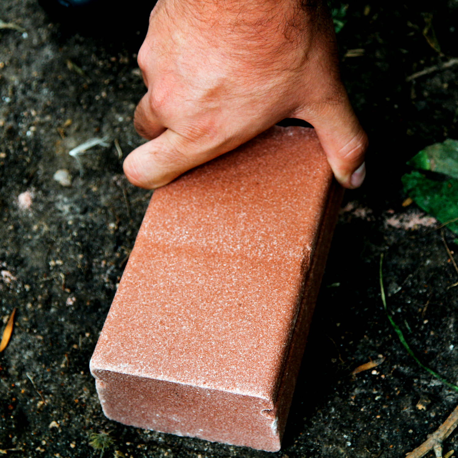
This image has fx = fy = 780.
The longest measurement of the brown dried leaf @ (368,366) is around 2.1 centimeters.
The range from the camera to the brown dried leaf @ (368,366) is 43.9 centimeters.
